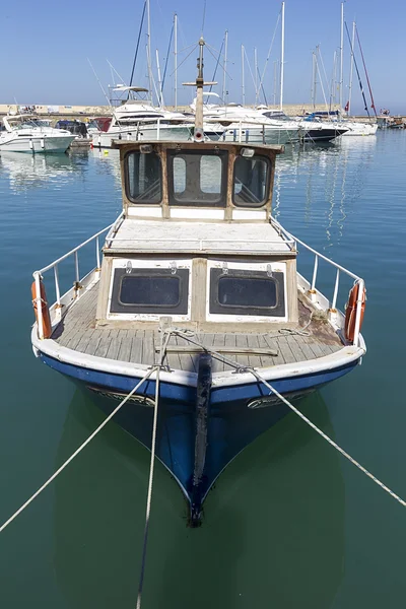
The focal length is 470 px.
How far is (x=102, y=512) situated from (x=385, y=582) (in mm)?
3634

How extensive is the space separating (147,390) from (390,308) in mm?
8690

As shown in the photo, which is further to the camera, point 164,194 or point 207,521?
point 164,194

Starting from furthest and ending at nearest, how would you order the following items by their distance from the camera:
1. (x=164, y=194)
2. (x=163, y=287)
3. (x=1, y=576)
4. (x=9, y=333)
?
1. (x=9, y=333)
2. (x=164, y=194)
3. (x=163, y=287)
4. (x=1, y=576)

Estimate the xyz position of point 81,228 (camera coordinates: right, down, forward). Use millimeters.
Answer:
(-5314, -3313, 20438)

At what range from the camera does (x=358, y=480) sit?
691cm

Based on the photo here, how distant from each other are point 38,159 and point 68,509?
47.8 meters

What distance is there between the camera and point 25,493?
6523 millimetres

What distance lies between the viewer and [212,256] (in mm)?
7203

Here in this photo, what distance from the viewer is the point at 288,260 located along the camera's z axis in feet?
23.5

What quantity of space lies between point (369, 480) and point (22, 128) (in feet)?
185

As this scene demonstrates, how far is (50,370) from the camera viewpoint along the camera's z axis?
30.7 ft

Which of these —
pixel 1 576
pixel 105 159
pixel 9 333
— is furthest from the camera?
pixel 105 159

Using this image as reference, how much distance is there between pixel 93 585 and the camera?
546 centimetres

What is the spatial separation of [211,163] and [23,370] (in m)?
5.48

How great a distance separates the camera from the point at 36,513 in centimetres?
637

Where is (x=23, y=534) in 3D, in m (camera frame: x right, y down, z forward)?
(-2.32, 2.98, 6.05)

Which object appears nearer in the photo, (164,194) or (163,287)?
(163,287)

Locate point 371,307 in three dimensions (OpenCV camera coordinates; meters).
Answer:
(4.46, 0.07, 12.31)

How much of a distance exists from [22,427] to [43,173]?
34.8 meters

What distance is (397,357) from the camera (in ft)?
32.6

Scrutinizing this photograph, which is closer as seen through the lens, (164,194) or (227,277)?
(227,277)

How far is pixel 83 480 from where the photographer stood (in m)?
6.82
